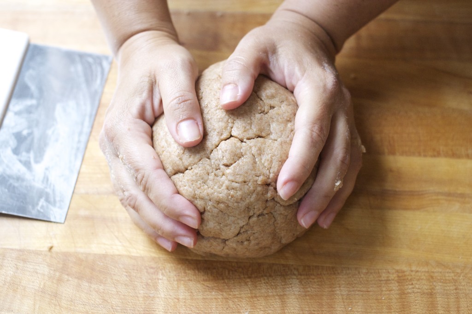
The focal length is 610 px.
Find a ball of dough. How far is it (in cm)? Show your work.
Location: (237, 170)
Edges: (221, 62), (246, 256)
Size in pixels = √((246 − 221)² + (256 − 62)²) = 196 px
Physical size ≈ 15.5 cm
Depth = focal length × physical size / size in pixels = 610 × 15.5 / 196 = 48.2 cm
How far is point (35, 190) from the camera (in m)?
0.561
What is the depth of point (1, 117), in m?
0.593
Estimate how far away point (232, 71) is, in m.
0.491
